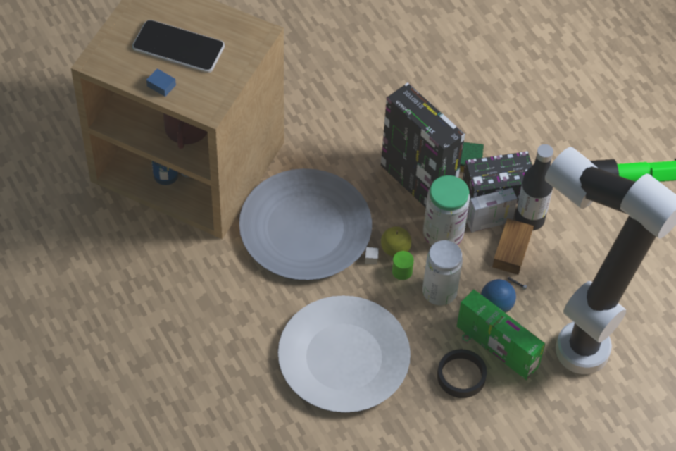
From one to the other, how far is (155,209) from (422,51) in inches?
26.94

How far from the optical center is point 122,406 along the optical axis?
10.004ft

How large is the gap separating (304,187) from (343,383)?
44.6cm

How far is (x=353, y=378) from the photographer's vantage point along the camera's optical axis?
3.090m

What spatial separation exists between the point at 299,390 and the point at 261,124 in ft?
1.716

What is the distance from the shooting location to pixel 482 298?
3.087 m

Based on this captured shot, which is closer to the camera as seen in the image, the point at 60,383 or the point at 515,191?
the point at 60,383

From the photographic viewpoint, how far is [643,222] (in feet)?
9.285

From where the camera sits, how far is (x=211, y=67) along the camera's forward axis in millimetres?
3015

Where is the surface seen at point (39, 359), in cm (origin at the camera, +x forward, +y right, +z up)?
(309.8, -55.9, -25.0)

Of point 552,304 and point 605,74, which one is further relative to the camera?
point 605,74

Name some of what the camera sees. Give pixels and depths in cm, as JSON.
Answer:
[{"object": "bottle", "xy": [536, 190], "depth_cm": 316.8}, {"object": "plate", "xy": [343, 354], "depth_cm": 311.7}]

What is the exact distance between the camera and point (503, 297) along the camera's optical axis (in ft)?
10.256

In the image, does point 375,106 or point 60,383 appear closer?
point 60,383

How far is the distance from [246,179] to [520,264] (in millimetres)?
559

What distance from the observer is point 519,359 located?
3067mm

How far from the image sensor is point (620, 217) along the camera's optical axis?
10.851 ft

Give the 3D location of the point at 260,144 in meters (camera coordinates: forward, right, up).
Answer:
(3.237, -0.152, 0.158)
